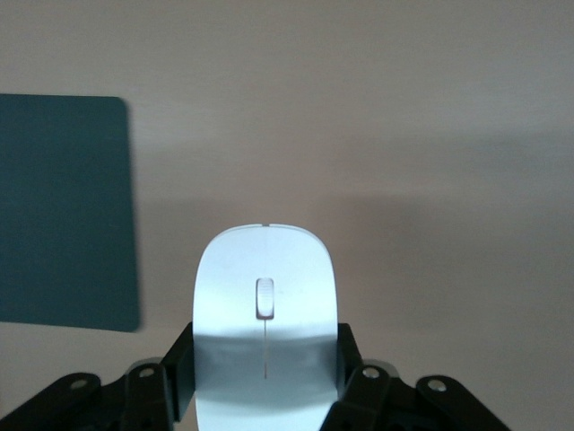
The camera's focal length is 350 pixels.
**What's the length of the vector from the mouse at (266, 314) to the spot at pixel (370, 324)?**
195 mm

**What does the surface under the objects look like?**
It is a plain, smooth, slightly shiny surface in a greyish beige colour.

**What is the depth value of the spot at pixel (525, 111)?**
258 mm

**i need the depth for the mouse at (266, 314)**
134 mm

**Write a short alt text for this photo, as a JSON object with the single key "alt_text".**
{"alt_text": "A white computer mouse between black gripper fingers, with a dark green mat at the left on a plain beige surface"}

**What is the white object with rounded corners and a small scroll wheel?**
A computer mouse

